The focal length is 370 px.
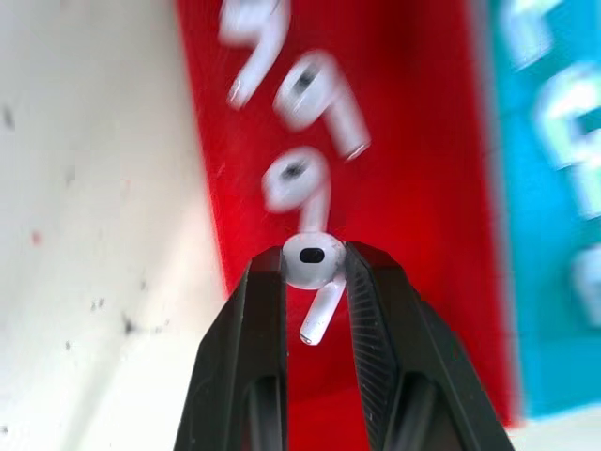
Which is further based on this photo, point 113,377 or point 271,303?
point 113,377

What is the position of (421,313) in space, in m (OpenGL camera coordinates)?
(0.024, -0.016, -0.068)

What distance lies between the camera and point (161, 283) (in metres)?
0.140

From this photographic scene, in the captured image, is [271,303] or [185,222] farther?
[185,222]

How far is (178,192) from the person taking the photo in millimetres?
137

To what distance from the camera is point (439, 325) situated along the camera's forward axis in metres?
0.067

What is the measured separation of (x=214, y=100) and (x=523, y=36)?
0.111 metres

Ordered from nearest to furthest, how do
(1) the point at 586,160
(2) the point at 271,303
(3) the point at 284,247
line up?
1. (2) the point at 271,303
2. (3) the point at 284,247
3. (1) the point at 586,160

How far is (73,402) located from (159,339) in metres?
0.041

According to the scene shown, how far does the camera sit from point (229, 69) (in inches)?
4.97

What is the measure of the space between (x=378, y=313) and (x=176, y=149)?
100 millimetres

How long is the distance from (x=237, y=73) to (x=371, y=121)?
0.166 ft

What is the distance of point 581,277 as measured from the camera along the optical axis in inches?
5.54

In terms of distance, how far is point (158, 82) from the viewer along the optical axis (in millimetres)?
132

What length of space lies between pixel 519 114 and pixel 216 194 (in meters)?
0.113

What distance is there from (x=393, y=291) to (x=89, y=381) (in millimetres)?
129

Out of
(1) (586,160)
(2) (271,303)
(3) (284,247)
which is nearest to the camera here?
(2) (271,303)

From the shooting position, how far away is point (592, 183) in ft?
0.456

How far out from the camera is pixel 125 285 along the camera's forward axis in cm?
13.9

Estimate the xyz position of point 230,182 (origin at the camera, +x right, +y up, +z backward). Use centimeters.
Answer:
(-2.3, 1.5, -13.2)

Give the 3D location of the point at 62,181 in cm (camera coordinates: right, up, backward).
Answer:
(-8.4, 1.6, -13.2)

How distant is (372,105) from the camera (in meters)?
0.134

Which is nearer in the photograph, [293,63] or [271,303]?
[271,303]
